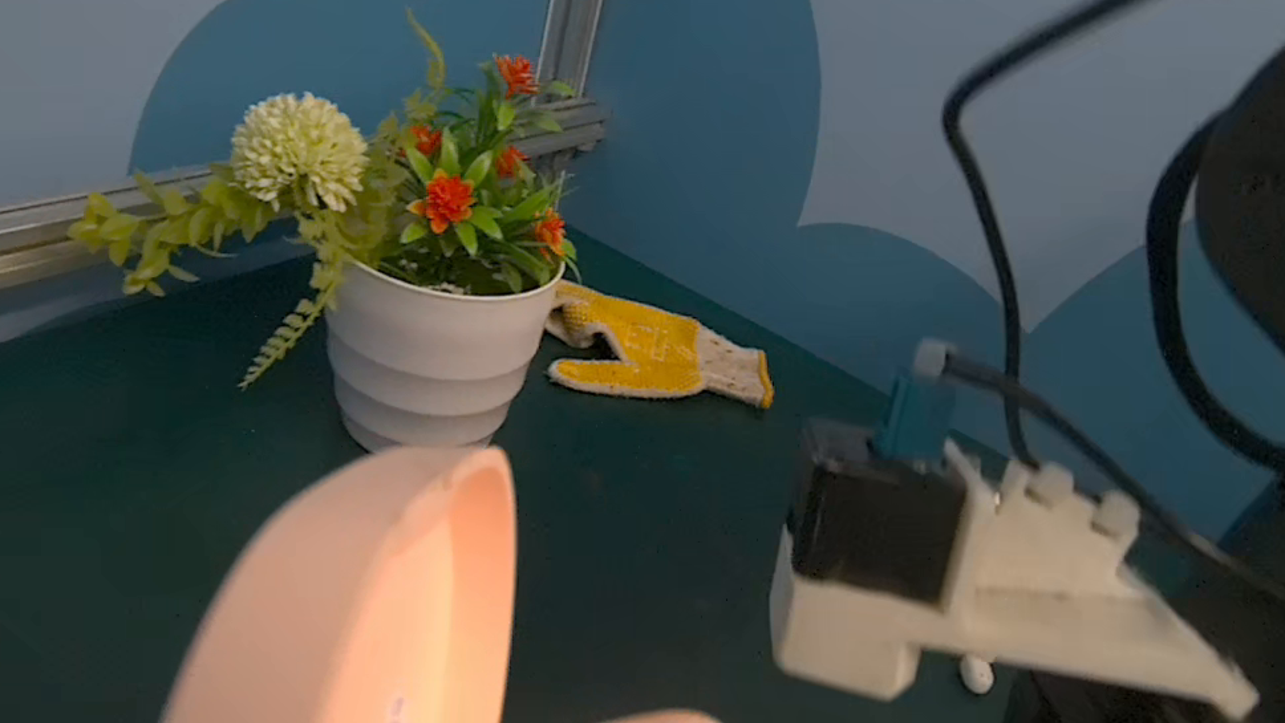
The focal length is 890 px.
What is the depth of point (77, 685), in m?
0.35
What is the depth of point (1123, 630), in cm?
16.8
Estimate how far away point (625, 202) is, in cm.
85.9
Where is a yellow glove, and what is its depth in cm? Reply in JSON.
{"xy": [673, 360], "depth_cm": 66.3}
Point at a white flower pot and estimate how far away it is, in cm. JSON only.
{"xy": [434, 353], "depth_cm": 45.0}
